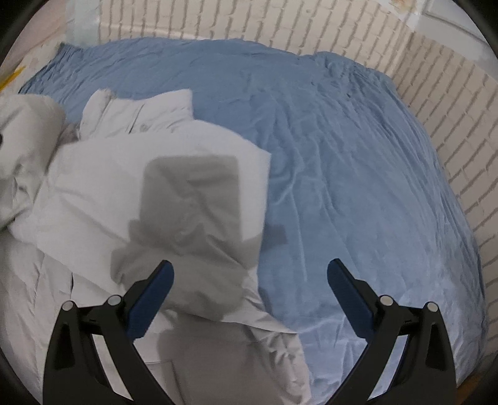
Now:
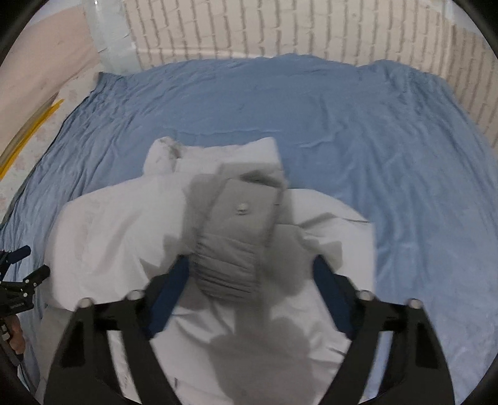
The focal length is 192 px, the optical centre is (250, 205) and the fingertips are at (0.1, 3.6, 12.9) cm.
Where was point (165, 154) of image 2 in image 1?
[101, 101]
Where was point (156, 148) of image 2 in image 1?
[96, 96]
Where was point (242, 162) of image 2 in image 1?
[158, 104]
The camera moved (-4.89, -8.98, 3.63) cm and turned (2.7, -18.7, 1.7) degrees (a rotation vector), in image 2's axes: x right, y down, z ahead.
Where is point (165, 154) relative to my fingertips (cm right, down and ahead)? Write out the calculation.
Match in image 1: (101, 101)
Lens distortion: too large to triangulate
Estimated depth ≈ 24.7 cm
Right of the camera ≈ -12.0 cm
Down from the camera ≈ -7.3 cm
From the fingertips = (right, down, depth) - fingertips = (-12.0, -7.3, 24.7) - (0.1, 3.6, 12.9) = (-12.1, -10.9, 11.8) cm
Between the fingers? no
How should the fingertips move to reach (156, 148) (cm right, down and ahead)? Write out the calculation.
Match in image 1: (96, 96)
Lens distortion: too large to triangulate
Estimated depth ≈ 25.6 cm
Right of the camera ≈ -14.1 cm
Down from the camera ≈ -8.6 cm
From the fingertips = (right, down, depth) - fingertips = (-14.1, -8.6, 25.6) - (0.1, 3.6, 12.9) = (-14.2, -12.2, 12.7) cm
Between the fingers? no
